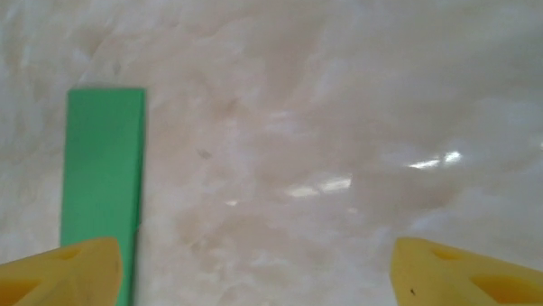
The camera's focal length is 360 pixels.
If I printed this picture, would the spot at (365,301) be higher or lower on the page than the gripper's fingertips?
lower
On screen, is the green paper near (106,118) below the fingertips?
no
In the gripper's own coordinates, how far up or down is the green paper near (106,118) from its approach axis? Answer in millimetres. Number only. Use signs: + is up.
-41
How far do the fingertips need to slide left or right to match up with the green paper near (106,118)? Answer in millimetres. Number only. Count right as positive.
-110
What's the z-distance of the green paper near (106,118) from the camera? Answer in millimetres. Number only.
262
